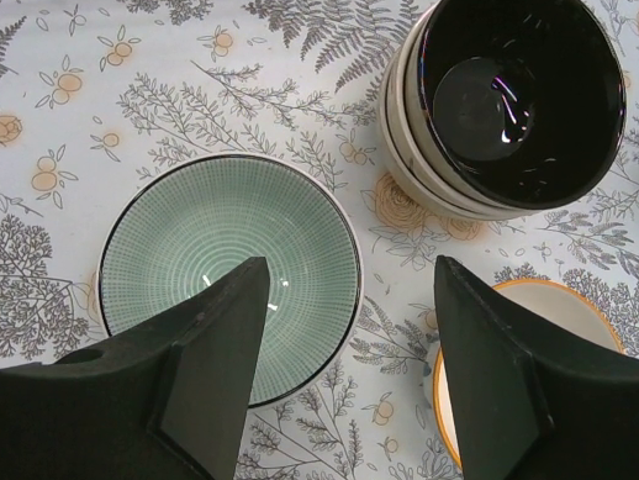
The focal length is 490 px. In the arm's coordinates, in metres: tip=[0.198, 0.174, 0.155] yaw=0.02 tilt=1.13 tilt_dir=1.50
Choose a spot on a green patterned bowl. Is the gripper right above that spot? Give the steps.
Green patterned bowl: pixel (223, 210)
Going straight down, the gripper lands at: (315, 292)
Error right in the image ≈ -0.048 m
Error up in the image ≈ 0.041 m
Image right, in the arm's axes = (cos(yaw), sin(yaw)) = (cos(0.02), sin(0.02)) = (1.000, 0.020)
Image up, in the arm's axes = (-sin(yaw), cos(yaw)) = (-0.020, 1.000)
Move = error right × image right + error up × image up = -0.048 × (1.000, 0.020) + 0.041 × (-0.020, 1.000) = (-0.049, 0.040) m
New position = tip + move = (0.198, 0.174) + (-0.049, 0.040) = (0.149, 0.214) m
Length of the move = √((-0.049)² + 0.040²) = 0.063 m
Lined up (within 0.02 m)? 0.063 ≥ 0.02, so no
